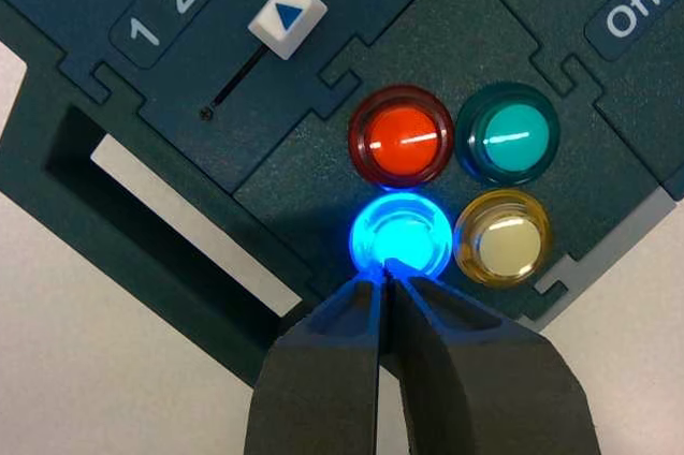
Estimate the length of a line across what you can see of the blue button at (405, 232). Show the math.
Physical size ≈ 3.2 cm
Edge pixels: (350, 228), (452, 237)
Apparent size = √((452 − 350)² + (237 − 228)²) = 102 px
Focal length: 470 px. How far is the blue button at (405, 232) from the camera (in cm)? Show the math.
Distance = focal length × physical size ÷ apparent size = 470 × 3.2 ÷ 102 = 14.7 cm
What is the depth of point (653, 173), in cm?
15.3
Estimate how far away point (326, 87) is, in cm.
14.2
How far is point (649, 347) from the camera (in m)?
0.266
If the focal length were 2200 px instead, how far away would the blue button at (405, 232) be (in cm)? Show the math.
Distance = focal length × physical size ÷ apparent size = 2200 × 3.2 ÷ 102 = 69.0 cm
